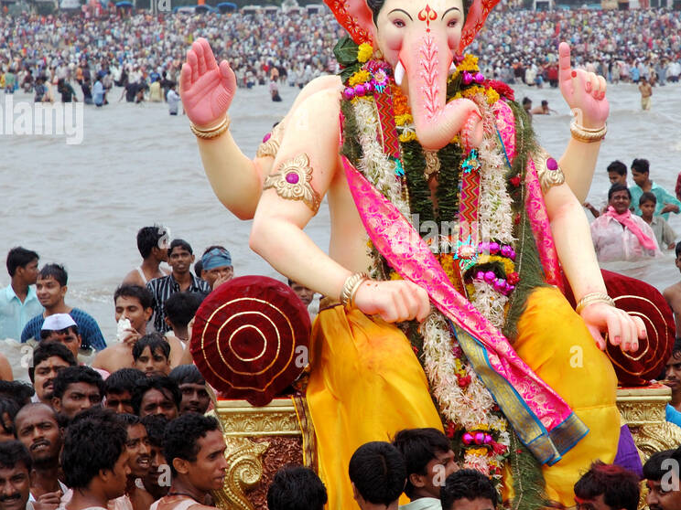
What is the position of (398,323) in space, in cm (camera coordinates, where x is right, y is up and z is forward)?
(23, -28, 579)

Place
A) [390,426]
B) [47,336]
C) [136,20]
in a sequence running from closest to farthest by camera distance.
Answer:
[390,426], [47,336], [136,20]

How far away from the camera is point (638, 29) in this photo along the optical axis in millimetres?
68817

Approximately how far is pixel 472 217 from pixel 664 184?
16.8 meters

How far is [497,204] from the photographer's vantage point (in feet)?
20.0

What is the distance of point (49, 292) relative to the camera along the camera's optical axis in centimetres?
857

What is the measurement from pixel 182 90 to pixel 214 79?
166 millimetres

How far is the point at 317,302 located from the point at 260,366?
6021mm

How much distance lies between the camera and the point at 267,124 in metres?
34.0

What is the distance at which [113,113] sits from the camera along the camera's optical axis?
3919cm

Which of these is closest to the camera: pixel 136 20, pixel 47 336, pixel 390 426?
pixel 390 426

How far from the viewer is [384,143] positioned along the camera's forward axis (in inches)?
240

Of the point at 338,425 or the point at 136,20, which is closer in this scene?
the point at 338,425

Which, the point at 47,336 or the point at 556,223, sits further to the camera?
the point at 47,336

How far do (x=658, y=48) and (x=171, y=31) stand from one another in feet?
74.4

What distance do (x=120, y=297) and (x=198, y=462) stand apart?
3288 mm

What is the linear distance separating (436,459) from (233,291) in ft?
3.50

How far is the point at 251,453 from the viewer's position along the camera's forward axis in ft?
18.6

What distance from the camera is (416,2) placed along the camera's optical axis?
6123 millimetres

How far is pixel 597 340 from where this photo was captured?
18.7 feet

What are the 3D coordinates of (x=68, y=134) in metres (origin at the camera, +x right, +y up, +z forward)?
(-6.00, 2.66, 32.27)

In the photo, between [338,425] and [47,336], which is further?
[47,336]

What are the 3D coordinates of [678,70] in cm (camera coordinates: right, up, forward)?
(1206, 659, 5067)
